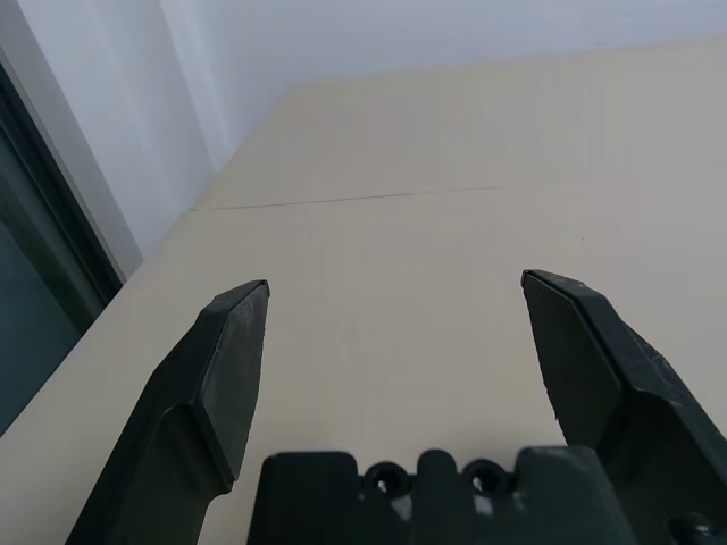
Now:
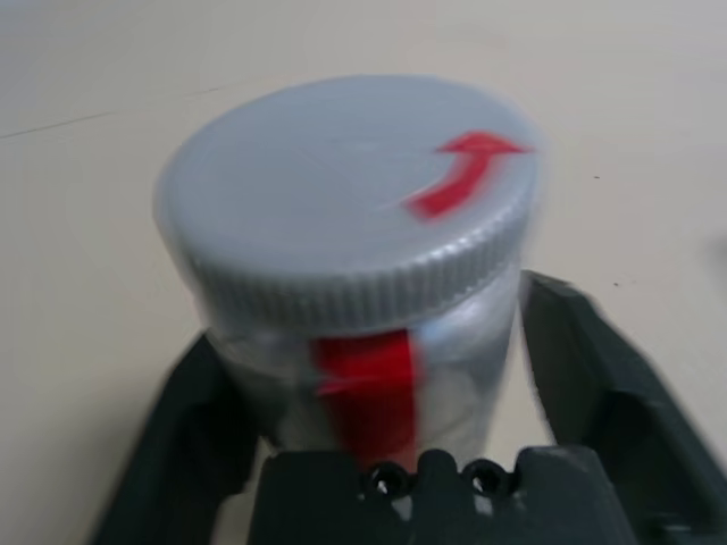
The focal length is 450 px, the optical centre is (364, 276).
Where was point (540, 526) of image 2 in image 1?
on the gripper
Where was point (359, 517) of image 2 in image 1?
on the gripper
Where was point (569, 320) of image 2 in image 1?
on the gripper
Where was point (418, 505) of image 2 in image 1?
on the gripper
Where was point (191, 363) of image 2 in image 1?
on the gripper
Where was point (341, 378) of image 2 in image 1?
out of view
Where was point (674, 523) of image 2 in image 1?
on the gripper
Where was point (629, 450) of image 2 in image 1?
on the gripper
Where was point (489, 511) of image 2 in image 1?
on the gripper
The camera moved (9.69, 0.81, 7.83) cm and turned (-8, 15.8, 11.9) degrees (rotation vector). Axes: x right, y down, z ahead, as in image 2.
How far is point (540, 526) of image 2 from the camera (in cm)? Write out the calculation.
Same point in image 1: it moves with the camera, so can't triangulate
Estimated depth ≈ 5.5 cm
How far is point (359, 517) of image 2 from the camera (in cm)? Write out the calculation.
Same point in image 1: it moves with the camera, so can't triangulate
Estimated depth ≈ 5.8 cm
